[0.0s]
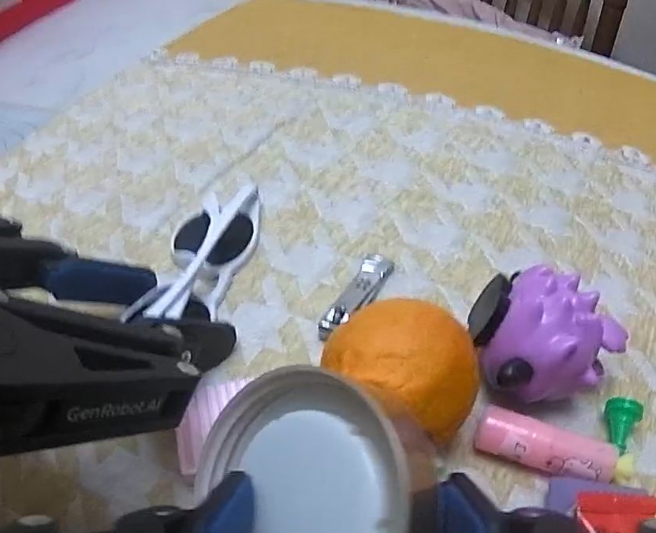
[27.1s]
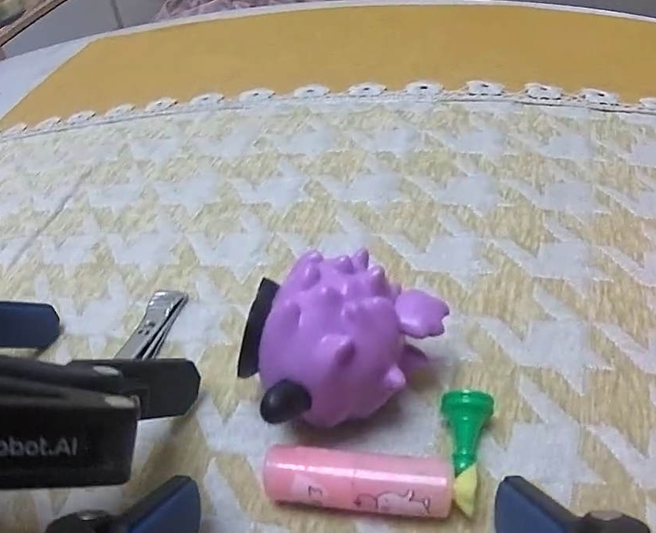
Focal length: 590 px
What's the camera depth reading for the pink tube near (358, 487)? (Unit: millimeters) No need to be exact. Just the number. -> 149
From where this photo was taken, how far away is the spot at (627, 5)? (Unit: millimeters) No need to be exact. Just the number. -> 995
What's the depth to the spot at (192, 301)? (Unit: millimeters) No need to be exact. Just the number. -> 236
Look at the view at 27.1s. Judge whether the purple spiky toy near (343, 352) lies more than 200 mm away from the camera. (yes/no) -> No.
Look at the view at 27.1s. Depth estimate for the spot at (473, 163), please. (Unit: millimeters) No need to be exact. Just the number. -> 278
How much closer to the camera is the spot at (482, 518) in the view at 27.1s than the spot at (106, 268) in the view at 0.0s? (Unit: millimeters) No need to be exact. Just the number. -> 75
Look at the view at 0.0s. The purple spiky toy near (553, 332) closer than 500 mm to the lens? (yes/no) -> Yes.
